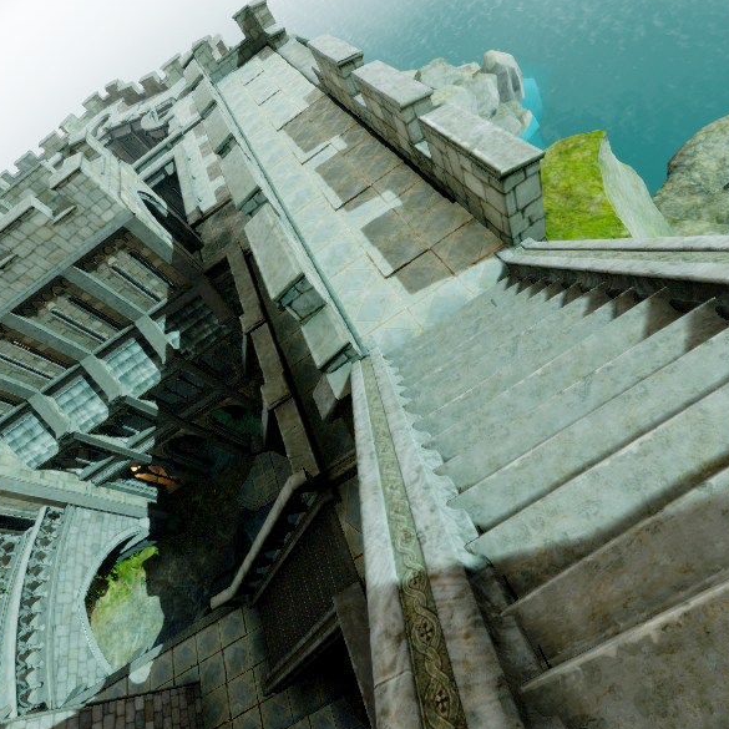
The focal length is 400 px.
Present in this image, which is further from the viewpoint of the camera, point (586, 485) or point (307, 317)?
point (307, 317)

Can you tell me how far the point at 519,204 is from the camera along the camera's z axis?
214 inches

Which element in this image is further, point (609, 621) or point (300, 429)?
point (300, 429)

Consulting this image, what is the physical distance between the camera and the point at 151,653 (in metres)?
15.3

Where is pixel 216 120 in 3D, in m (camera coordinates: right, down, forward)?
(-3.89, -6.42, 10.30)

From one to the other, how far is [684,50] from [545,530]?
2403 inches

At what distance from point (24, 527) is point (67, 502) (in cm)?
349

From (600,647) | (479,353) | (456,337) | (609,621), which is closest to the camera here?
(600,647)

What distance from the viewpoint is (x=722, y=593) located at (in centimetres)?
138

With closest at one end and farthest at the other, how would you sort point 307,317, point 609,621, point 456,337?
point 609,621 → point 456,337 → point 307,317

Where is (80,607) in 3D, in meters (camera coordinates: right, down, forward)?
(-13.08, 11.16, 18.63)

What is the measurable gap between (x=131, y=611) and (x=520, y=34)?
80.2 m

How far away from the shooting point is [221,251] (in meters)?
17.7

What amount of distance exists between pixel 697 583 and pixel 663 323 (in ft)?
6.62

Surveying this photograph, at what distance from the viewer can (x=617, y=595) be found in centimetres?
166

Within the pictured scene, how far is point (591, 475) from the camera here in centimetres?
209

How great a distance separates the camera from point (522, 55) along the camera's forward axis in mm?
52141

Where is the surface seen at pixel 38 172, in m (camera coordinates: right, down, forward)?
(-12.81, -7.55, 15.45)

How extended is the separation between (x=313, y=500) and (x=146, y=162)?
30.6 meters

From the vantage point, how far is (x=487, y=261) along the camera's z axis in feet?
20.2

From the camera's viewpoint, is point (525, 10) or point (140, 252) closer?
point (140, 252)

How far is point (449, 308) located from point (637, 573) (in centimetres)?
470

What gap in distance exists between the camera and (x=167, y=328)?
1842 cm
